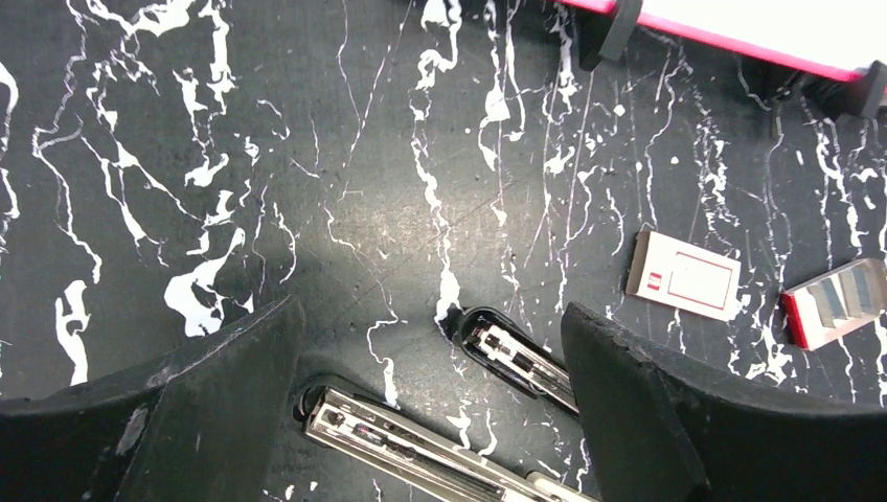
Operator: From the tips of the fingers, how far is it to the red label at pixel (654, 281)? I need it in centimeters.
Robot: 17 cm
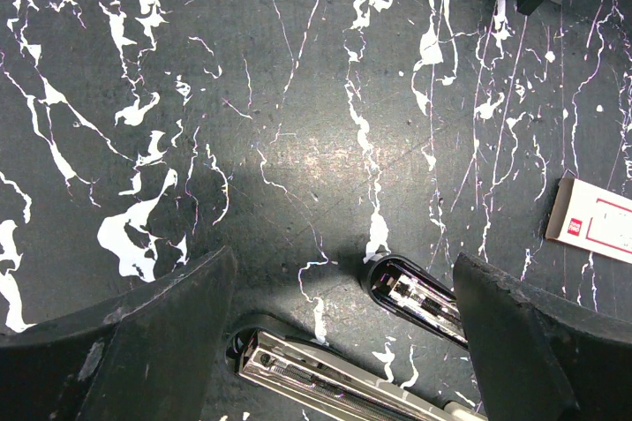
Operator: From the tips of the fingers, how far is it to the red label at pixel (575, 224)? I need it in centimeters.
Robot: 16 cm
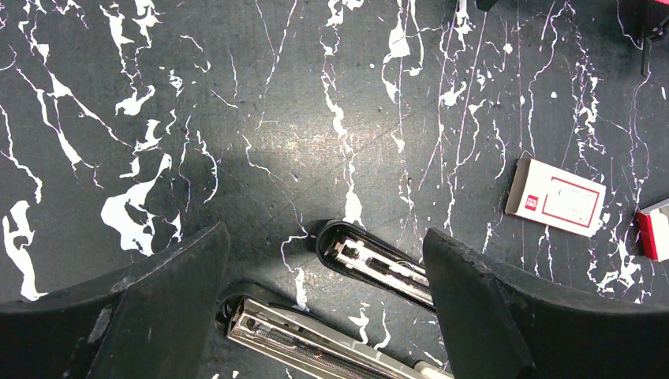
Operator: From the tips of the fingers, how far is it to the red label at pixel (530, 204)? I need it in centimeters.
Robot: 16 cm
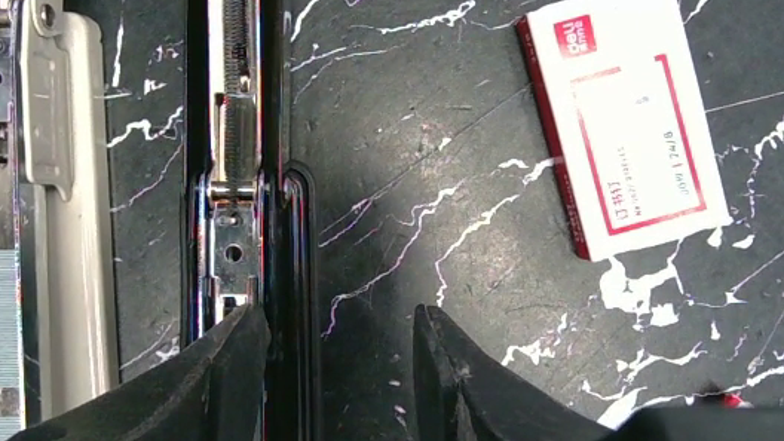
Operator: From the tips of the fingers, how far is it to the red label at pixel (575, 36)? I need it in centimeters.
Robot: 10 cm
